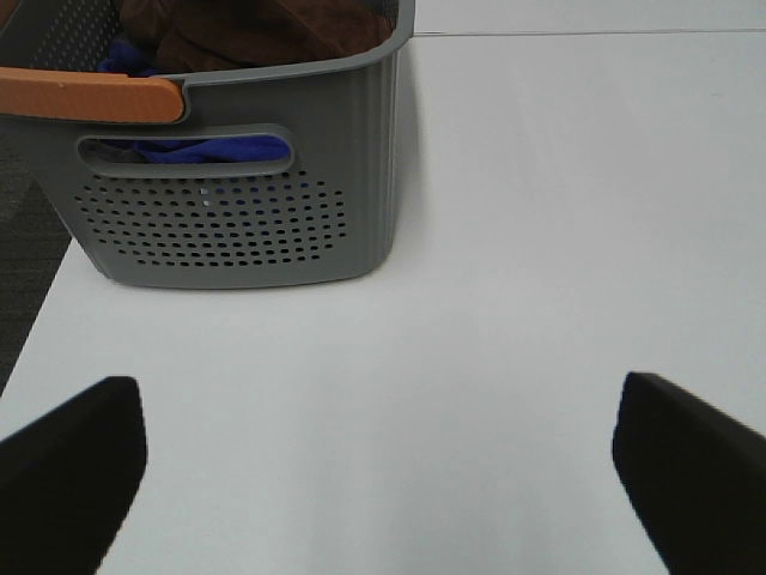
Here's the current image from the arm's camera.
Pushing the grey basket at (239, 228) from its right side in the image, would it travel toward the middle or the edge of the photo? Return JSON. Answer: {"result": "the edge"}
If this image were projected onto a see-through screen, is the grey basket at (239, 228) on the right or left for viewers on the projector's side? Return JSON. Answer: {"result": "left"}
